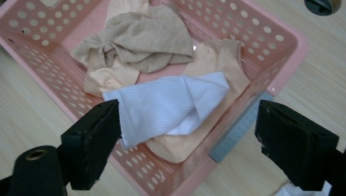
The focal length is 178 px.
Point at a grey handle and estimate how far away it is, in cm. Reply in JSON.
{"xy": [238, 131], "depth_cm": 15.8}
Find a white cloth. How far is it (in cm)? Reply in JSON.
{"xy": [163, 107], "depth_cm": 22.6}
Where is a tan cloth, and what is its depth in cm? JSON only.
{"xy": [143, 38], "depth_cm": 24.2}
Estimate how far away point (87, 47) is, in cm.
25.0
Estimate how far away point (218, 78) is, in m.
0.229
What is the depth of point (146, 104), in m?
0.221
